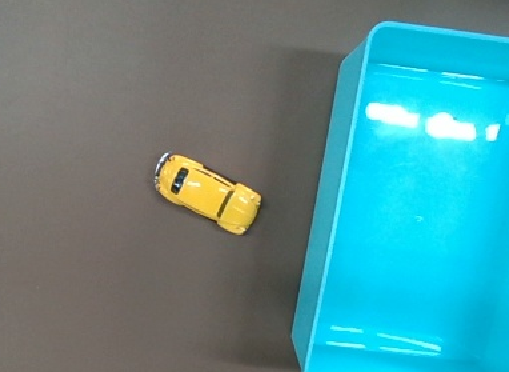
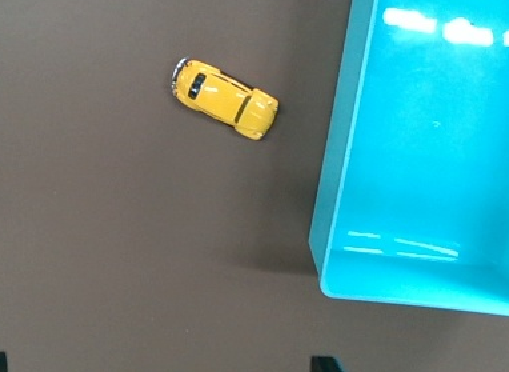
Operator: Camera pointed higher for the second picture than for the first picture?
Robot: No.
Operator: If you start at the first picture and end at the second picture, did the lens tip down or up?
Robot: Down.
